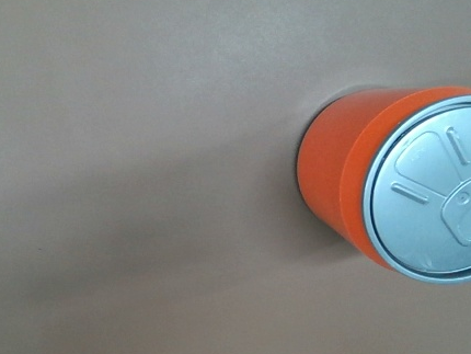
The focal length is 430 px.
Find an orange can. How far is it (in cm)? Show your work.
Pixel: (421, 174)
Edges: (416, 89), (416, 278)
Size in pixels = 278 − 89 = 189 px
Actual size ≈ 16.9 cm
Depth = focal length × actual size / size in pixels = 430 × 16.9 / 189 = 38.4 cm
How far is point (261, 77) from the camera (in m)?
0.527
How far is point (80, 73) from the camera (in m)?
0.527
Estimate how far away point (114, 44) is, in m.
0.516
